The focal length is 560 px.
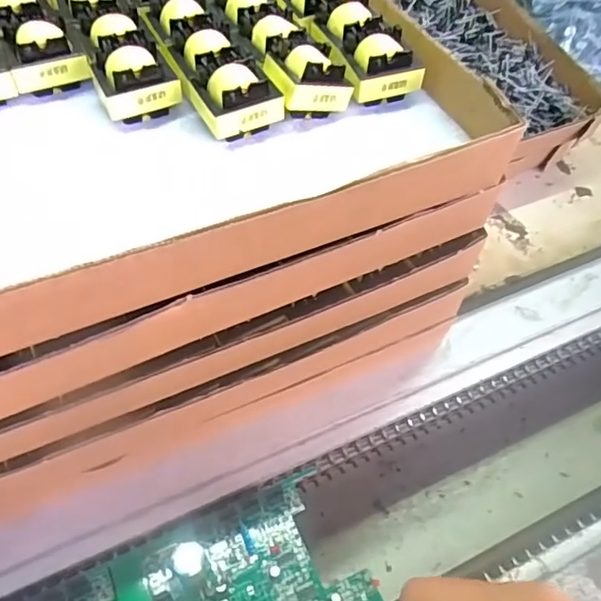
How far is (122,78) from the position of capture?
0.825 ft

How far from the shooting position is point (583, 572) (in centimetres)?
30.1

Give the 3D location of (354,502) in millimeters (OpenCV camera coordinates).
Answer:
(41, 154, 428)

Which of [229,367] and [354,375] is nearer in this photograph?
[229,367]

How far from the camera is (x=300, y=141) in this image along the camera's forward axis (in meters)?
0.265

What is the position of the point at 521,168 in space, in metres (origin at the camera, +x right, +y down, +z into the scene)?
(0.187, -0.112, 0.478)

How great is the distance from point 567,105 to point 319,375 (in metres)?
0.336

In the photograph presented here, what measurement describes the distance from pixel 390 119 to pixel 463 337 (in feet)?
0.564

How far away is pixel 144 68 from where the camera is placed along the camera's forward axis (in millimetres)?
251

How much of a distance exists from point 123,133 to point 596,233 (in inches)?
15.96

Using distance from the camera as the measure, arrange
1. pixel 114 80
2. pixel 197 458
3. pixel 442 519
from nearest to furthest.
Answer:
pixel 114 80 → pixel 197 458 → pixel 442 519

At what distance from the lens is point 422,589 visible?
21.9 cm

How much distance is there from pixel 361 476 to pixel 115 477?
8.01 inches

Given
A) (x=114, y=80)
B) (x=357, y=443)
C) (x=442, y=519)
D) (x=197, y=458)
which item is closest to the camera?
(x=114, y=80)

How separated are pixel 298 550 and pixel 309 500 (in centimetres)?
10.4

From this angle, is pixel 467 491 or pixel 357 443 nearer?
pixel 357 443

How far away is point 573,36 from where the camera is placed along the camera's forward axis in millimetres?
527

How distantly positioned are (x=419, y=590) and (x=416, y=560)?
20.7 cm

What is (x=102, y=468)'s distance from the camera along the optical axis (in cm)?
29.6

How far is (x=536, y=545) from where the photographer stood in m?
0.325

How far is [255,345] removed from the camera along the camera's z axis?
0.288 metres

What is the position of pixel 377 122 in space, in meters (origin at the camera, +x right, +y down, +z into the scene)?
(0.038, -0.086, 0.273)

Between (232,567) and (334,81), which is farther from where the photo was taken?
(232,567)
